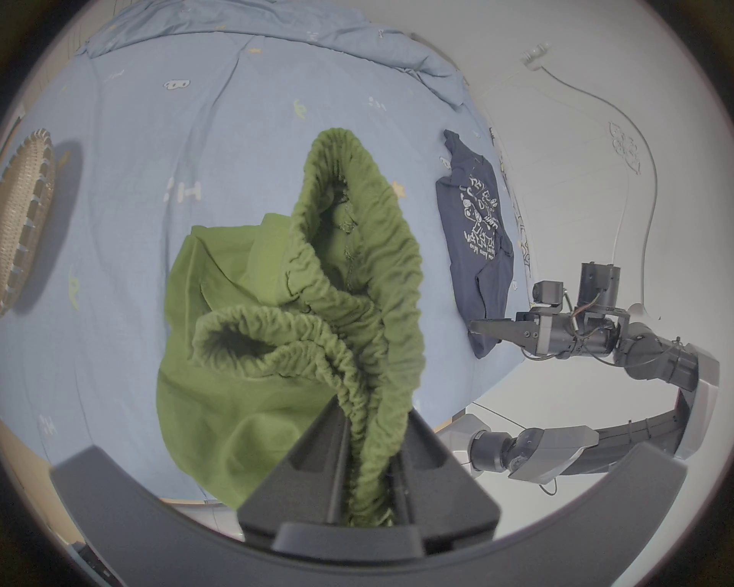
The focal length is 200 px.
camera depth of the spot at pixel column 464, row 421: 366 millimeters
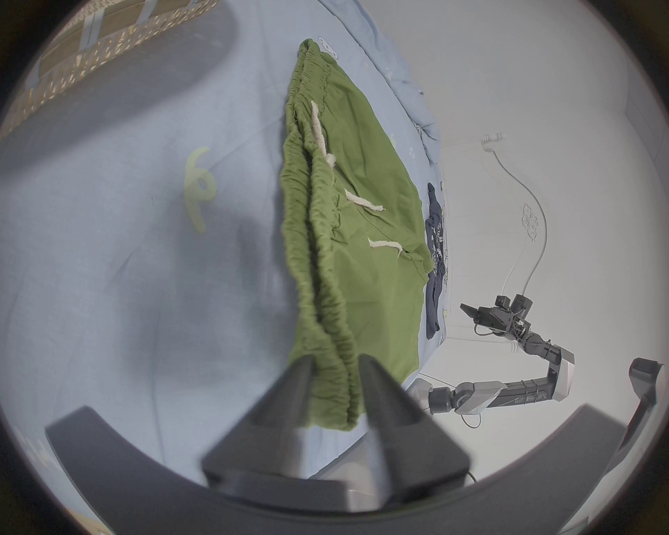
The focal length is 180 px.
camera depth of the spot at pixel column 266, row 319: 124 millimeters
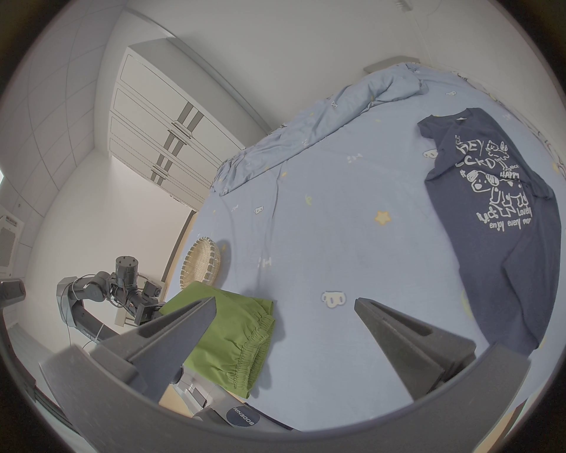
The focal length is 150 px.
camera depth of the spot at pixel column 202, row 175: 1645 millimeters
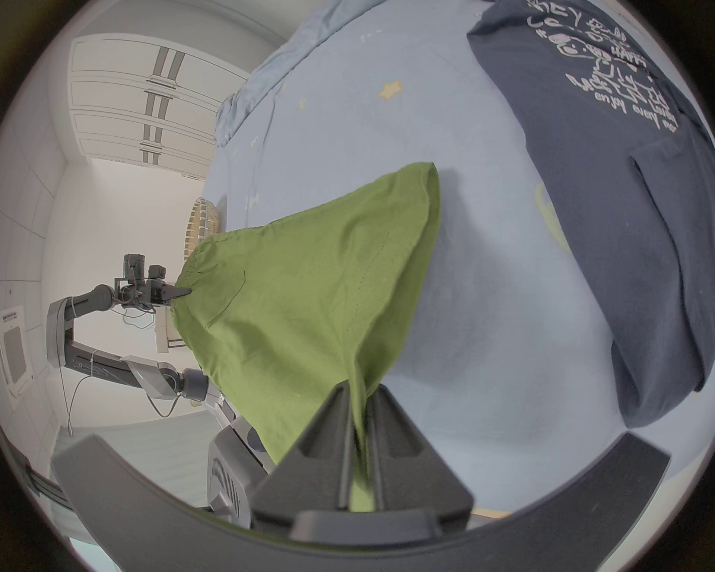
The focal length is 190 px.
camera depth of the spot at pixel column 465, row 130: 125 millimeters
